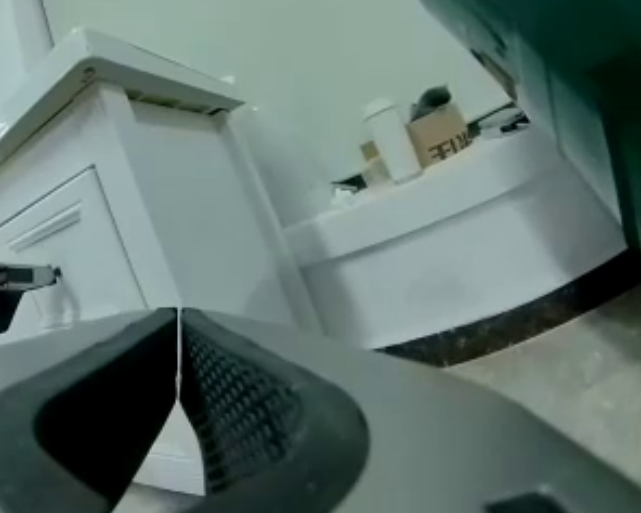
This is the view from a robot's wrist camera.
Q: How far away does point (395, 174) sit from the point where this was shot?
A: About 753 mm.
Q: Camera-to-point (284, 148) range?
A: About 786 mm.
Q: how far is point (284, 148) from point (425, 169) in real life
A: About 331 mm.
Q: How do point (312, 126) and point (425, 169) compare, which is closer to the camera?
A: Point (425, 169).
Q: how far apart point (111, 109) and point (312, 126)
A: About 666 mm.
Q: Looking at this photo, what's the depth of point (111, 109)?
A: About 287 mm.
